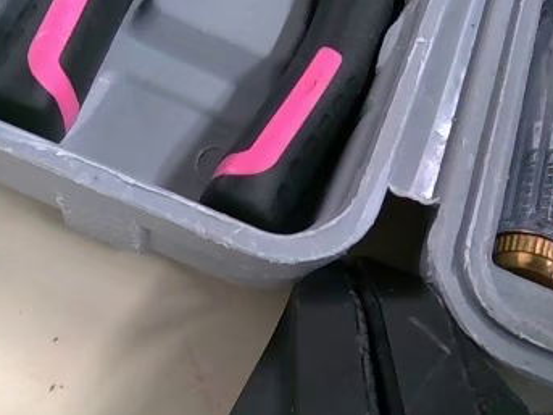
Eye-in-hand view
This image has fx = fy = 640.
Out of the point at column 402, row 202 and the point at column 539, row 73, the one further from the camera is the point at column 539, row 73.
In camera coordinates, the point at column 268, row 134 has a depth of 3.4 inches.
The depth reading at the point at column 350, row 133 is 3.7 inches.
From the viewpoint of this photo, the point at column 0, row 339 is 3.6 inches away.
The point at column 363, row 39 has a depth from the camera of 3.8 inches.
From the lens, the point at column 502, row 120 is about 3.6 inches away.
